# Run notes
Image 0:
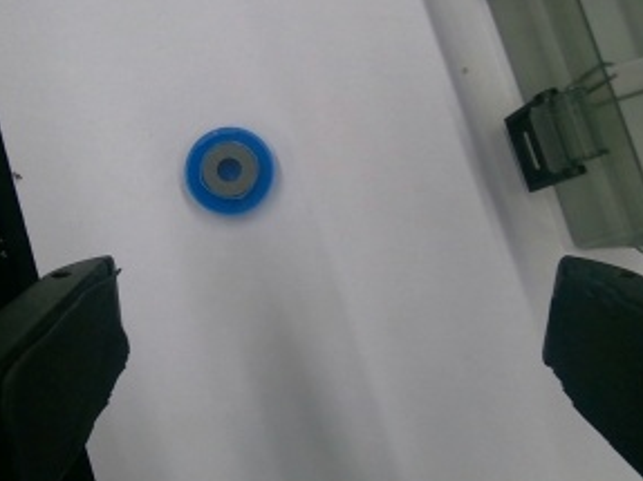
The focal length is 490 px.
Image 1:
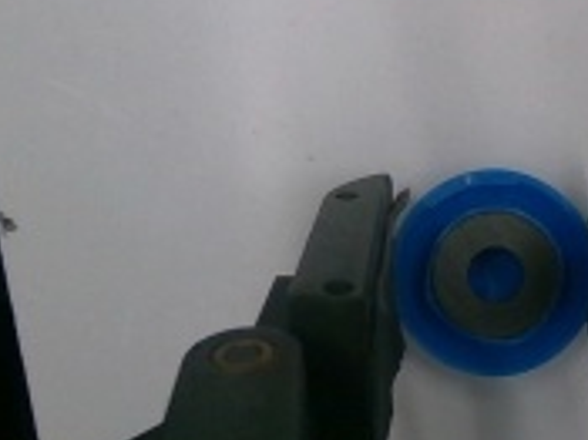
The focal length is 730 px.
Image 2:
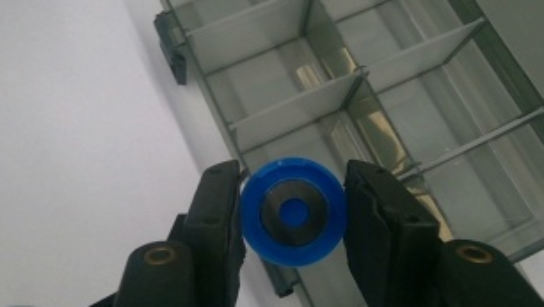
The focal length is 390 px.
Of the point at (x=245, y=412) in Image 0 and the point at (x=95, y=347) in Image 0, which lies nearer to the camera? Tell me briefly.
The point at (x=95, y=347) in Image 0 sits closer.
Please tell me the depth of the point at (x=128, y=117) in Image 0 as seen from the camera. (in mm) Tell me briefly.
Its depth is about 163 millimetres.
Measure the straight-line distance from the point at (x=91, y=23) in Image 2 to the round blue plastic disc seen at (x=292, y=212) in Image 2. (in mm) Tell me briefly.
Estimated: 186 millimetres.
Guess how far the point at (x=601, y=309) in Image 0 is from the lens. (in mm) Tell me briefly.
It's 75 millimetres away.
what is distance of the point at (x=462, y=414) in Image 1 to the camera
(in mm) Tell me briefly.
Around 110 millimetres.
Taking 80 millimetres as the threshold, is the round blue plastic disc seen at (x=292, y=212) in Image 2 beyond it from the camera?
yes
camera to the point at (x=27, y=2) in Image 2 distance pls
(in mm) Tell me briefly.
Approximately 219 millimetres.
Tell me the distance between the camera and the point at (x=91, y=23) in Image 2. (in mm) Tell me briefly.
Somewhere near 218 millimetres.
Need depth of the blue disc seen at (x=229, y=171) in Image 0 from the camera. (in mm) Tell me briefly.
159 millimetres, roughly.
